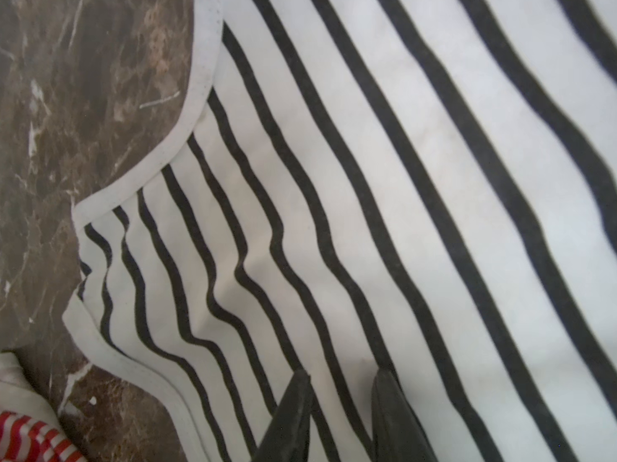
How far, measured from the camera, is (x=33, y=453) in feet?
0.578

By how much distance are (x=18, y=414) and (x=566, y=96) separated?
0.294 metres

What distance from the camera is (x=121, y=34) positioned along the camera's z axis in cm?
15.2

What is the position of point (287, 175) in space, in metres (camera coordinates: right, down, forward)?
(-0.007, -0.020, 0.109)

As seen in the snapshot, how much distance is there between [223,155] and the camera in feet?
0.411

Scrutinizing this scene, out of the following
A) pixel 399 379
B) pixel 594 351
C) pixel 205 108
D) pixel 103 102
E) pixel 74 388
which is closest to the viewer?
pixel 594 351

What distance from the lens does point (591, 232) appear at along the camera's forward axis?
6.4 centimetres

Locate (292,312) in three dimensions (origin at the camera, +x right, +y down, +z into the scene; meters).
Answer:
(-0.005, 0.030, 0.112)

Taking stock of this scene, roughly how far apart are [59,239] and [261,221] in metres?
0.146

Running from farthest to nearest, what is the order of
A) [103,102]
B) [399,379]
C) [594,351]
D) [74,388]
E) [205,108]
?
1. [74,388]
2. [103,102]
3. [205,108]
4. [399,379]
5. [594,351]

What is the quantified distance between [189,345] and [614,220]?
161 millimetres

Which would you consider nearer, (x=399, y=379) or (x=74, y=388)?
(x=399, y=379)

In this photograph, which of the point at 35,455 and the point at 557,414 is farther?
the point at 35,455

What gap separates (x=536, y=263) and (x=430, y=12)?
0.243ft

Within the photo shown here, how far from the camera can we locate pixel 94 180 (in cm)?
16.8

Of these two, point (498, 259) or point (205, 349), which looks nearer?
point (498, 259)

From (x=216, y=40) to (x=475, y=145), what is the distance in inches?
4.39

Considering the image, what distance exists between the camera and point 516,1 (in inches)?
2.70

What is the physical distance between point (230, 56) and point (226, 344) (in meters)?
0.115

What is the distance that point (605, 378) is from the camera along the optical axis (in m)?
0.066

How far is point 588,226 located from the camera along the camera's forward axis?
0.210 ft

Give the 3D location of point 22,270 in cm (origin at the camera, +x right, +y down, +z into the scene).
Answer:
(-18.5, 2.4, 20.8)

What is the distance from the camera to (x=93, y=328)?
17.4 cm
